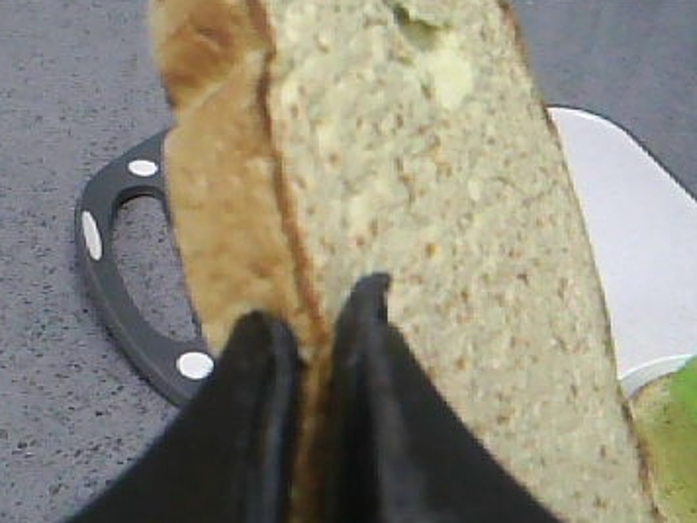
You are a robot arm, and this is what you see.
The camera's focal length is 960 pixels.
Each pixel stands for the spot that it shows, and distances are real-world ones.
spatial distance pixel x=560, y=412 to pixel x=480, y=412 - 1.1 inches
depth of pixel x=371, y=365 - 4.0 inches
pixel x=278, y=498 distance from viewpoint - 3.5 inches
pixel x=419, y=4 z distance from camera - 6.0 inches
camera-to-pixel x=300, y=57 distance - 4.9 inches
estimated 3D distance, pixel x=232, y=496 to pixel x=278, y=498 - 0.6 inches
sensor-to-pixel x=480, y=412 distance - 5.7 inches
